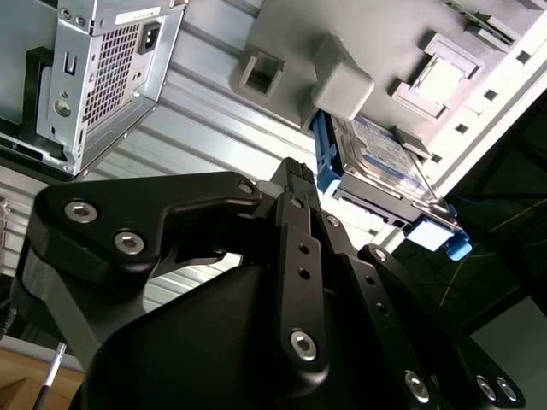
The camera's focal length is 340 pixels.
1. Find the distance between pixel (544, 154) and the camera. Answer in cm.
approx. 119.1 cm
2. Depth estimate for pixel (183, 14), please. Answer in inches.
approx. 12.1 in
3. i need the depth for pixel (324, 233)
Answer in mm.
approx. 122 mm
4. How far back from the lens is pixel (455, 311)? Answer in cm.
approx. 171.5 cm
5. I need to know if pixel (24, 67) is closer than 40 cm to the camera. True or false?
true
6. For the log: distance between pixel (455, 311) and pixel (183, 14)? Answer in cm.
approx. 188.2 cm
